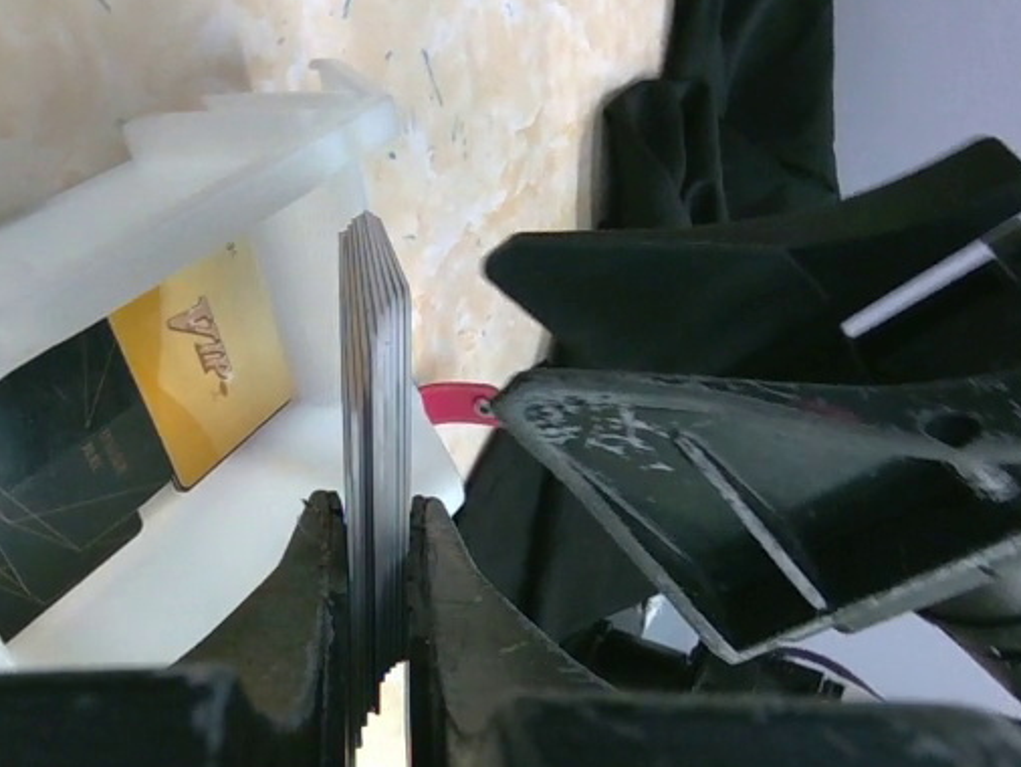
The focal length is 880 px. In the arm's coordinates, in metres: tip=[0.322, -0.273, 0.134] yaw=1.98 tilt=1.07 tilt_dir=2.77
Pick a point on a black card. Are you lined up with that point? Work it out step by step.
Black card: pixel (51, 459)
Going straight down, the gripper lands at: (27, 425)
Gap right in the picture ~ 0.006 m
Gap up in the picture ~ -0.010 m
Picture right, in the arm's axes = (cos(yaw), sin(yaw)) = (cos(1.98), sin(1.98)) = (-0.398, 0.917)
Picture up, in the arm's axes = (-sin(yaw), cos(yaw)) = (-0.917, -0.398)
Move = gap right * picture right + gap up * picture up = 0.006 * (-0.398, 0.917) + (-0.010) * (-0.917, -0.398) = (0.007, 0.009) m
New position = tip + move = (0.322, -0.273) + (0.007, 0.009) = (0.329, -0.264) m
Length of the move = sqrt(0.007**2 + 0.009**2) = 0.011 m
Lined up (within 0.02 m)? 0.011 < 0.02, so yes
